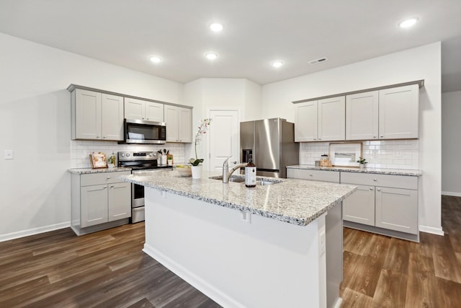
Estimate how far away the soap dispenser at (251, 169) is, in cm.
183.3
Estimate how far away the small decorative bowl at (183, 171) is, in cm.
248.8
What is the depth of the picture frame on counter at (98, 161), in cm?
370.1
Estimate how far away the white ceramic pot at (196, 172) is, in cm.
232.6
